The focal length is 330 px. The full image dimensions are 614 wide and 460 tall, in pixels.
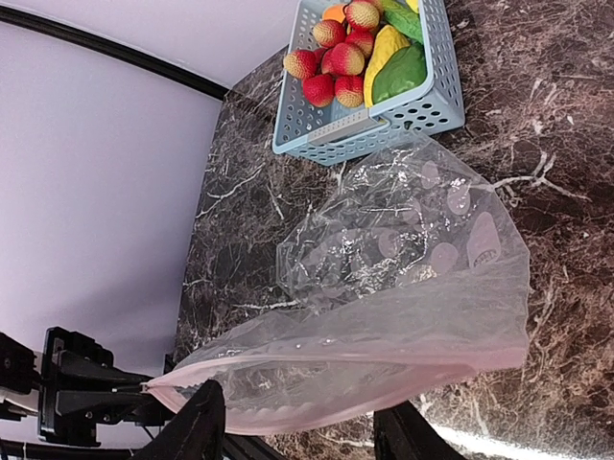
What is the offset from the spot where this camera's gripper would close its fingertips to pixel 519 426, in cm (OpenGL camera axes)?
(16.6, -9.5, -8.3)

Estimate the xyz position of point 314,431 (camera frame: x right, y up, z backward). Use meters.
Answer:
(0.019, -0.232, -0.331)

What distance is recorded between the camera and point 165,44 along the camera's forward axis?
673 millimetres

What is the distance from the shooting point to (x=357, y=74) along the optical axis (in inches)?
13.11

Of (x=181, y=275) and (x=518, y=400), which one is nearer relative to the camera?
(x=518, y=400)

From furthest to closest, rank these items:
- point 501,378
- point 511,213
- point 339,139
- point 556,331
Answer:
point 339,139 → point 511,213 → point 501,378 → point 556,331

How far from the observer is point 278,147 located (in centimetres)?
36.5

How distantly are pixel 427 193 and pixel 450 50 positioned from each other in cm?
15.5

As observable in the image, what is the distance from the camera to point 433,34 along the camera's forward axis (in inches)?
9.65

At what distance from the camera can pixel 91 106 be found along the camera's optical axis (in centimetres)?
65.0

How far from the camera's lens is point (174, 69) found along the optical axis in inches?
29.99

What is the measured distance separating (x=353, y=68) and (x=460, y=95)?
4.64 inches

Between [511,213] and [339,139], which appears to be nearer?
[511,213]

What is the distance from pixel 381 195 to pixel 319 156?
9.2cm

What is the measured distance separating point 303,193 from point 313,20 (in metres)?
0.27

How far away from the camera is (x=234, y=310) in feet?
1.71

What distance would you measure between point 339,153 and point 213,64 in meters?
0.57

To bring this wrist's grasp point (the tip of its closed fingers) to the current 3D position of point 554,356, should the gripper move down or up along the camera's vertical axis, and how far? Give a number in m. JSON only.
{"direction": "down", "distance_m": 0.039}

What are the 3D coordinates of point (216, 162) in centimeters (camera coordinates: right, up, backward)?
(-19.0, 15.9, -73.8)

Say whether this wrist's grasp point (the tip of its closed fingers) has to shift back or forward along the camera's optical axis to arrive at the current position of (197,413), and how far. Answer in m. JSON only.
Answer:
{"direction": "back", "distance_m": 0.021}

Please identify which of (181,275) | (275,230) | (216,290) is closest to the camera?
(275,230)

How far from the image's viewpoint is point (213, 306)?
0.58 m

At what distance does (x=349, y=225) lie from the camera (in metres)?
0.36

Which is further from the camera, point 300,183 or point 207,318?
point 207,318

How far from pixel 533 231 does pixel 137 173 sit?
77.6 cm

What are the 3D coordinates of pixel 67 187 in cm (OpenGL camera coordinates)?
(-52.0, 9.8, -61.3)

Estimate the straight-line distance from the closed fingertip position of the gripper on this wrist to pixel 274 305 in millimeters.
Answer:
353
